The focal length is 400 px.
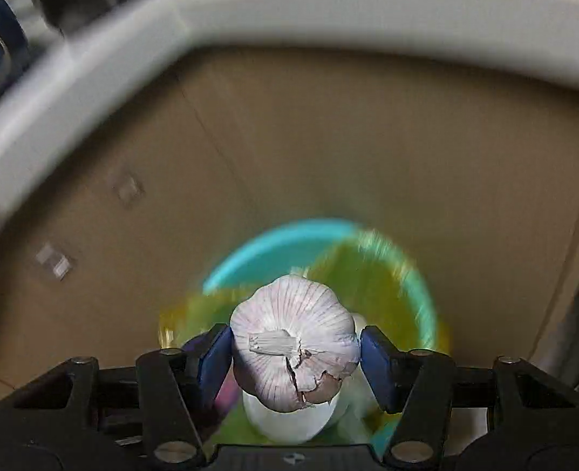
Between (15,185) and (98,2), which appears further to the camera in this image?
(98,2)

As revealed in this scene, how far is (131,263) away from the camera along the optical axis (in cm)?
42.6

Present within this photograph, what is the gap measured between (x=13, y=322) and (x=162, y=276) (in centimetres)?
18.7

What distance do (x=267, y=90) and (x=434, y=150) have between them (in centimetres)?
19.8

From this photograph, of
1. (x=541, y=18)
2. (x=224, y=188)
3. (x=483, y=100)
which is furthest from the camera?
(x=224, y=188)

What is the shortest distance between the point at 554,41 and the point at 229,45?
0.314m

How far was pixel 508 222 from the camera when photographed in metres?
0.348

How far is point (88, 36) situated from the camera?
46.9 cm

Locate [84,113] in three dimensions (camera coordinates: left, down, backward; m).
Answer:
(0.181, -0.108, -0.311)

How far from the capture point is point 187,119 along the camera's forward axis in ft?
1.326

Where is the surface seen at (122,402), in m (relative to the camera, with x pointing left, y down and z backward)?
(0.039, 0.039, -0.082)

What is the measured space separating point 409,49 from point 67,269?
0.380 meters

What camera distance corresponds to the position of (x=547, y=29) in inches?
6.71

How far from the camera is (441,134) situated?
0.326 m

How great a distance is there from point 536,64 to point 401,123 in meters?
0.160

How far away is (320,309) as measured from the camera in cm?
12.5

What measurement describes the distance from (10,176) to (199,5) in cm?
24.3

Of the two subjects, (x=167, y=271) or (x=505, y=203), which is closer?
(x=505, y=203)

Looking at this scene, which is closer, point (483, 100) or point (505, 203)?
point (483, 100)

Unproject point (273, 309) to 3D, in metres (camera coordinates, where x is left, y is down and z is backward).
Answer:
(0.005, 0.023, -0.127)

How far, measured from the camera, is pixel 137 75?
336mm

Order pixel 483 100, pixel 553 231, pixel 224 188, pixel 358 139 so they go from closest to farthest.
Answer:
pixel 483 100
pixel 553 231
pixel 358 139
pixel 224 188

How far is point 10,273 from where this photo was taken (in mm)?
325
